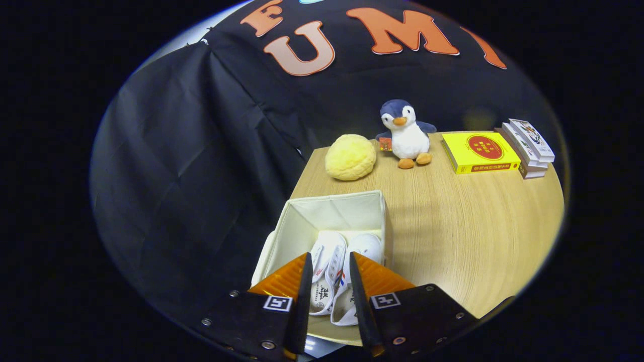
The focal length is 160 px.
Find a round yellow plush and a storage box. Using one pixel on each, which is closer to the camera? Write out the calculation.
Round yellow plush: at (349, 160), depth ≈ 45.1 cm
Storage box: at (349, 214), depth ≈ 30.7 cm
Compare the depths: 30.7 < 45.1
Closer: storage box
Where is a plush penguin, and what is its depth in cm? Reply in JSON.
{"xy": [408, 133], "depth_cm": 40.1}
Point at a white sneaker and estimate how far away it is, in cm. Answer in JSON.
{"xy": [365, 244], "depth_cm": 30.1}
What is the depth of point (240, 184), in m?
0.757
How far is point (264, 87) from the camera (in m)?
0.652
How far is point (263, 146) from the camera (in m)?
0.817
